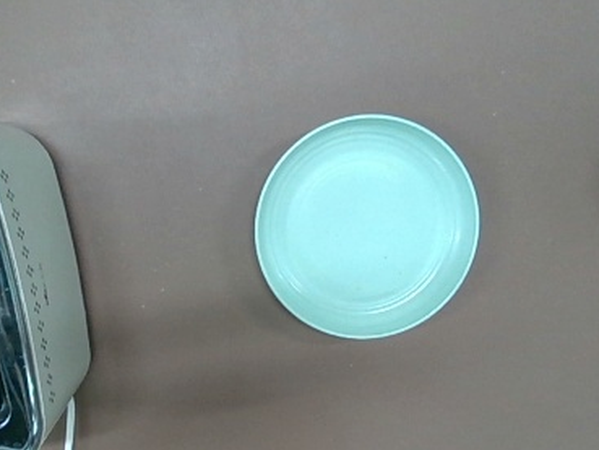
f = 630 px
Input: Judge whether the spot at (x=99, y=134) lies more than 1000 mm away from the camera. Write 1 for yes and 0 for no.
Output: 0
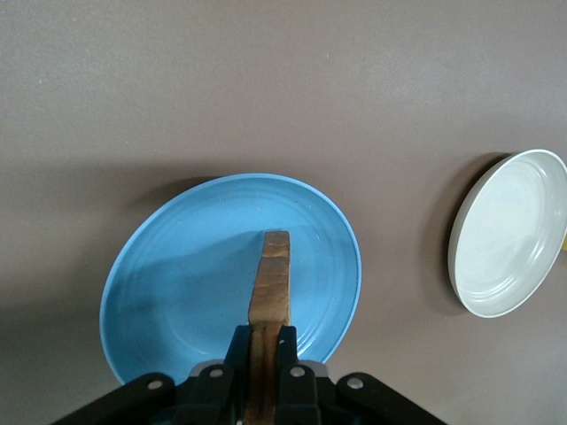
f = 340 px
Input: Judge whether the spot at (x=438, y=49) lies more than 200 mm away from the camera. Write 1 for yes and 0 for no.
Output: 1
